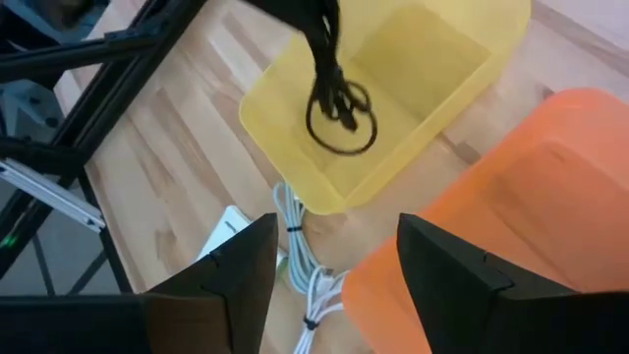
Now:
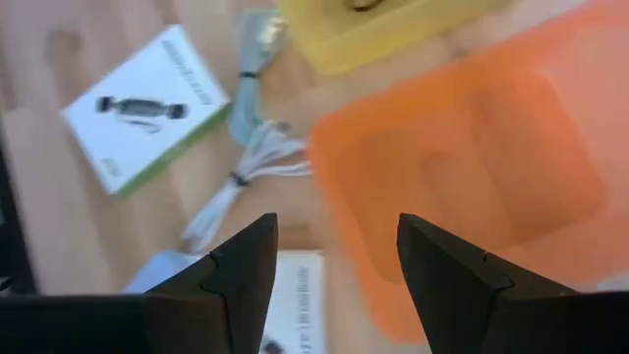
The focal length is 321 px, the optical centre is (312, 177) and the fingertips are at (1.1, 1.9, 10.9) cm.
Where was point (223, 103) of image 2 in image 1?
[280, 261]
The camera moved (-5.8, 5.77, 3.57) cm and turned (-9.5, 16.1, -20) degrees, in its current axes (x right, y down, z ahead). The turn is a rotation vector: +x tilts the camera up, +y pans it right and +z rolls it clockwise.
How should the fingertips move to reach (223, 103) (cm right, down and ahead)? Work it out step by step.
Match in image 1: (280, 261)
Lens distortion: small
With the camera's turn undone = (280, 261) rotated by (9.5, -16.1, 20) degrees = (168, 178)
Parallax in y = 178 - 103 = 75 px
Pixels from centre = 178 - 177 = 1 px
Depth = (focal length · move down - pixels from centre · move ahead) / parallax = (321 · 5.77 - 1 · 3.57) / 75 = (1852.17 - 3.57) / 75 = 1848.6 / 75 = 24.6 cm
Right of the camera = (x - centre x) · depth / focal length = (223 - 312) · 24.6 / 321 = -6.8 cm
Down from the camera = (y - centre y) · depth / focal length = (103 - 177) · 24.6 / 321 = -5.7 cm
From the fingertips = (right, down, depth) - fingertips = (-6.8, -5.7, 24.6) - (1.1, 1.9, 10.9) = (-7.9, -7.6, 13.7) cm
Is that point where the fingertips would close? no
